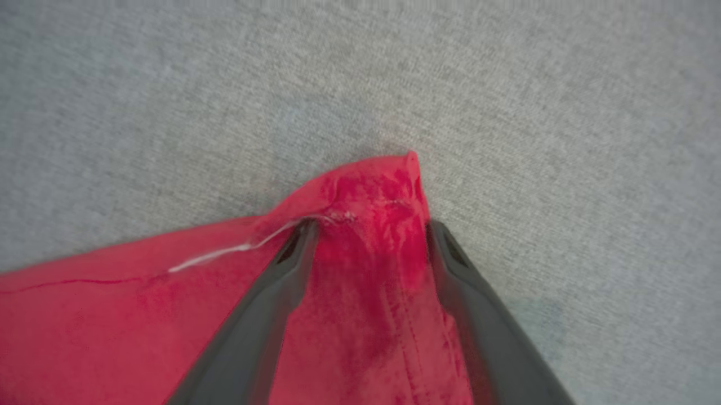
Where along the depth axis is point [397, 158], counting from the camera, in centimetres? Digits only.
8.3
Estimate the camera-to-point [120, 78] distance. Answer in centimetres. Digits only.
7.4
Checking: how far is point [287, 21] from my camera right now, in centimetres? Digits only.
7.6
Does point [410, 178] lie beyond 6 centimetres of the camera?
Yep.
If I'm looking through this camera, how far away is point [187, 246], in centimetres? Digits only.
8.4
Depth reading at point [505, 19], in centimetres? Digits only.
8.1
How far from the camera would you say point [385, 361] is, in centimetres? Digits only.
9.6
